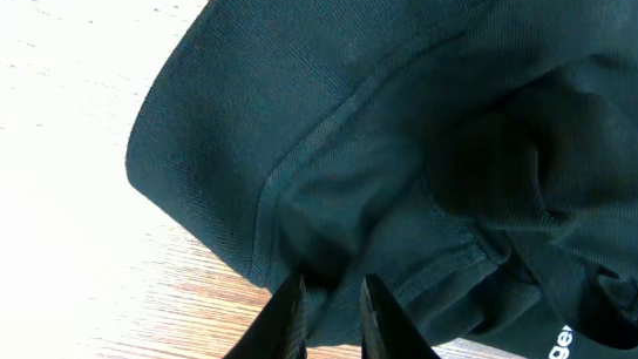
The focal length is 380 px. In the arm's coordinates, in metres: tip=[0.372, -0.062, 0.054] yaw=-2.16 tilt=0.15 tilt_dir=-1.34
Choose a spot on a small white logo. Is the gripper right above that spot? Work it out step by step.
Small white logo: pixel (567, 333)
Spot straight below the gripper: (321, 199)
Offset right in the picture: about 0.115 m
Offset up in the picture: about -0.073 m
Picture right, in the arm's axes = (cos(yaw), sin(yaw)) = (cos(-2.16), sin(-2.16)) = (-0.556, -0.831)
Picture up, in the arm's axes = (-sin(yaw), cos(yaw)) = (0.831, -0.556)
Move = offset right * picture right + offset up * picture up = 0.115 * (-0.556, -0.831) + (-0.073) * (0.831, -0.556) = (-0.125, -0.055) m
New position = tip + move = (0.372, -0.062) + (-0.125, -0.055) = (0.247, -0.117) m
Distance to move = sqrt((-0.125)^2 + (-0.055)^2) = 0.137 m
Lined up (within 0.02 m)? 0.137 >= 0.02, so no
